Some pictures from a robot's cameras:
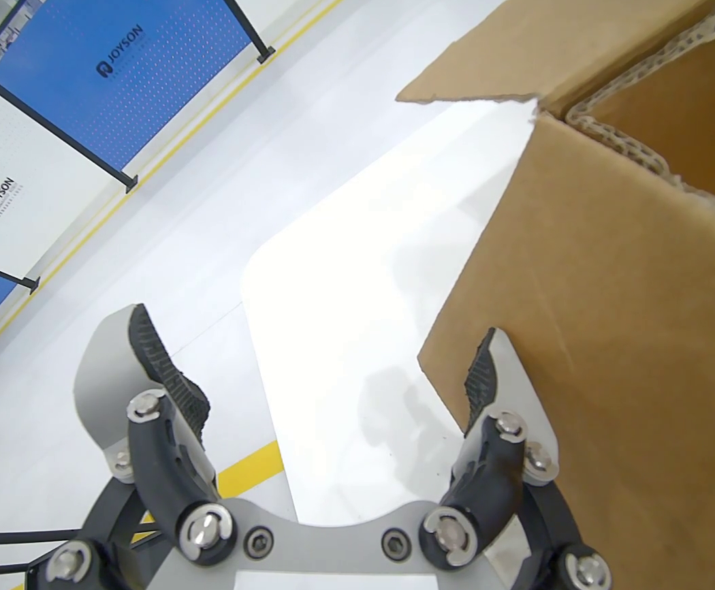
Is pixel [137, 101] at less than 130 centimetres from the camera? No.
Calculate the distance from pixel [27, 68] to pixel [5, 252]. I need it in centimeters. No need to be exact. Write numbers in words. One hundred fifty-one centimetres.
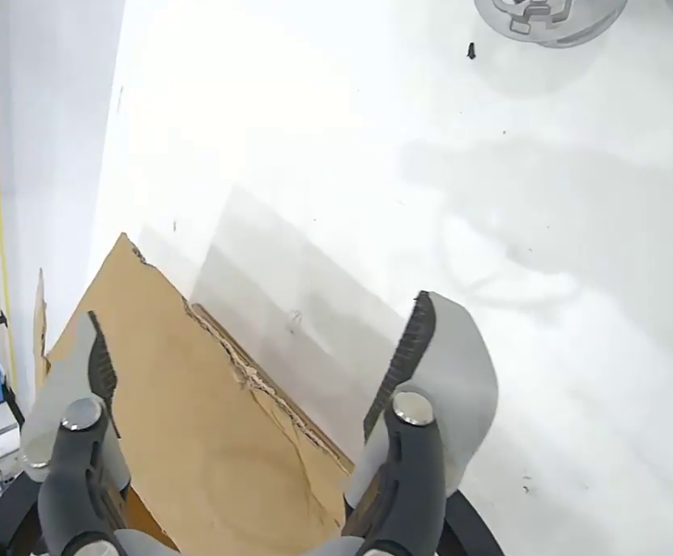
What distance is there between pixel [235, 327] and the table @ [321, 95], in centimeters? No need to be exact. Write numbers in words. Twenty-two centimetres.
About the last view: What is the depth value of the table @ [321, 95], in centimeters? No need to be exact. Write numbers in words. Twenty-seven centimetres.
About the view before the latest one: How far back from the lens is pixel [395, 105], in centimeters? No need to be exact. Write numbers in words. One hundred forty-eight centimetres.
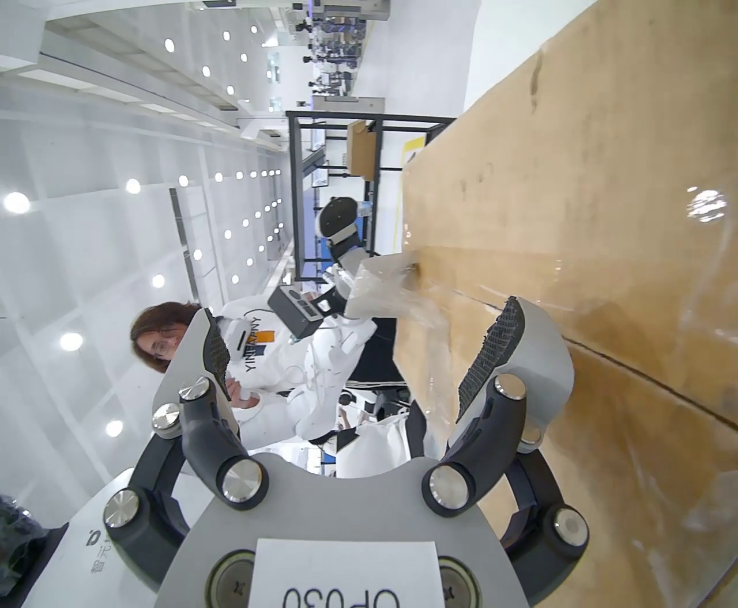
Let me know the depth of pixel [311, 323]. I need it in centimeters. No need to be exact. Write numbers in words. Thirty-three centimetres.
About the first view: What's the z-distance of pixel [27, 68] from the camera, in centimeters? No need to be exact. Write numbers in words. One hundred seventy-four centimetres.
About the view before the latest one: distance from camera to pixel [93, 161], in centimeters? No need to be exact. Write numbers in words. One hundred sixty-four centimetres.
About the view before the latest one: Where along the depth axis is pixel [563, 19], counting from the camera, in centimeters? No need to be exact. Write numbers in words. Fifteen centimetres.
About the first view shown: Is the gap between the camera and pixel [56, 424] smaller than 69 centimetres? No.
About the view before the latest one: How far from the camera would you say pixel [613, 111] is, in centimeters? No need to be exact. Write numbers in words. Twenty centimetres.
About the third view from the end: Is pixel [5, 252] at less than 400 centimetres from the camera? Yes.
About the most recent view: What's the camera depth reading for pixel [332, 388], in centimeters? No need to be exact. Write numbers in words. Fifty-five centimetres.
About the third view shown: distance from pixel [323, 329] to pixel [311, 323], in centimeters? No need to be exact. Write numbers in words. Fifteen centimetres.
